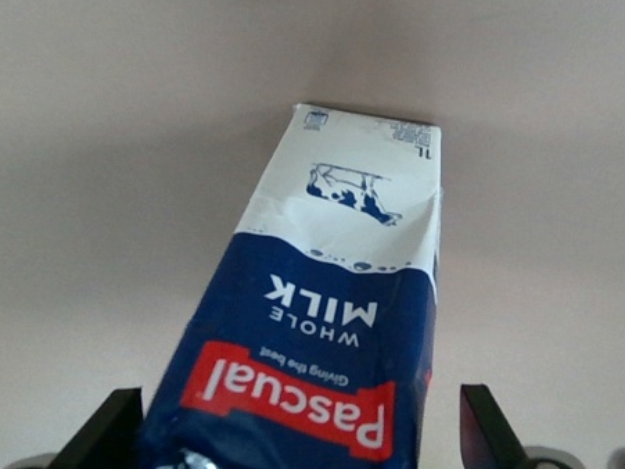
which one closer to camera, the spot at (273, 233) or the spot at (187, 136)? The spot at (273, 233)
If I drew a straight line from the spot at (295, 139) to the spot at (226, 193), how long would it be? 3.2 inches
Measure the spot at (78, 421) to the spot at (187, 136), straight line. 11.9 inches
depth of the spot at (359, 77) 10.3 inches
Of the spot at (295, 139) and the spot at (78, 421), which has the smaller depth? The spot at (295, 139)
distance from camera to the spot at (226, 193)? 12.4 inches
